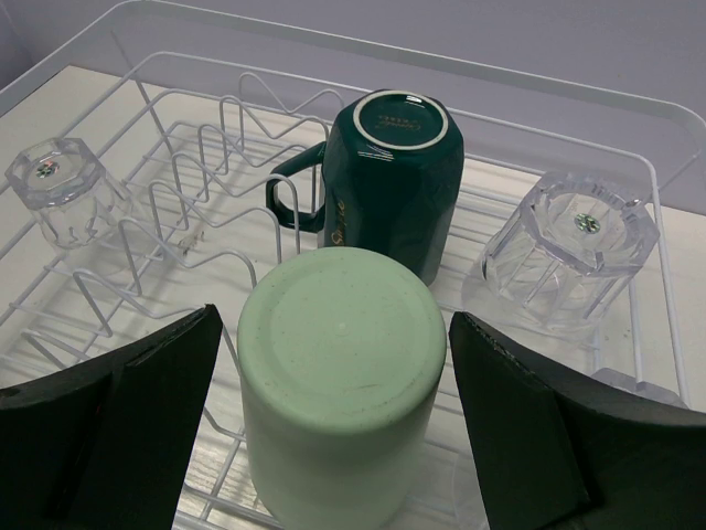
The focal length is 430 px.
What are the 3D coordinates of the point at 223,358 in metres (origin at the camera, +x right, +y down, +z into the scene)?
(-0.083, 0.059, 0.280)

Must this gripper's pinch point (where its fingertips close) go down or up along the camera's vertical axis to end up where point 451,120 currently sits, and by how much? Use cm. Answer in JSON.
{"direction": "up", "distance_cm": 9.0}

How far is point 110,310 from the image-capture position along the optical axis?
0.296 metres

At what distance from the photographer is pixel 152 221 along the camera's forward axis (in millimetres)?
344

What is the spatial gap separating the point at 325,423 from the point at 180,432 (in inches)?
1.64

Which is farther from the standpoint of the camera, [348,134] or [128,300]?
[128,300]

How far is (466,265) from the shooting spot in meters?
0.331

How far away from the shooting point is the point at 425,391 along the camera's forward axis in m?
0.115

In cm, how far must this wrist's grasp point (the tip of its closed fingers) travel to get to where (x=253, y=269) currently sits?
18.1

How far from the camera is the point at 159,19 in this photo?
38.8 cm

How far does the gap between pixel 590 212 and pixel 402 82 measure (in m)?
0.209

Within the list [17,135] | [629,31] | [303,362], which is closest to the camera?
[303,362]

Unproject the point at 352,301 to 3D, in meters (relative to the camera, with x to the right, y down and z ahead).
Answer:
(0.000, 0.010, 0.128)

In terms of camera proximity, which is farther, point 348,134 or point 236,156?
point 236,156

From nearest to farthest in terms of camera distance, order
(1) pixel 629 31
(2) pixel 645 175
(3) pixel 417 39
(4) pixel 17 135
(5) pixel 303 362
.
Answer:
(5) pixel 303 362, (1) pixel 629 31, (3) pixel 417 39, (2) pixel 645 175, (4) pixel 17 135

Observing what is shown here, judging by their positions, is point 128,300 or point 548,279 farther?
point 128,300

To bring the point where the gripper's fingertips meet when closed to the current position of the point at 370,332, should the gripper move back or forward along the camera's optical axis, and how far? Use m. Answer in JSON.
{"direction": "back", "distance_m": 0.028}

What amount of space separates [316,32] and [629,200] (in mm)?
220

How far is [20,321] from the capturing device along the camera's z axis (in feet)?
0.946

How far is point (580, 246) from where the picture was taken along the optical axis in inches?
8.09

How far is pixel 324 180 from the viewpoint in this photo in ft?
0.752

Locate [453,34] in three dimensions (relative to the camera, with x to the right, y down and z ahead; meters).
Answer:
(0.077, -0.175, 0.322)

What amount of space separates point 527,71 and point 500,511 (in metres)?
0.322

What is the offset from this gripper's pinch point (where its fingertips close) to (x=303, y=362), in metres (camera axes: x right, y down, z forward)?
(-0.007, 0.008, -0.034)

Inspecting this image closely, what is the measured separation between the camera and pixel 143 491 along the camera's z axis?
3.83 inches

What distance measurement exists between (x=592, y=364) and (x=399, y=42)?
278mm

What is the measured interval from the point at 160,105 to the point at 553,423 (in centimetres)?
46.0
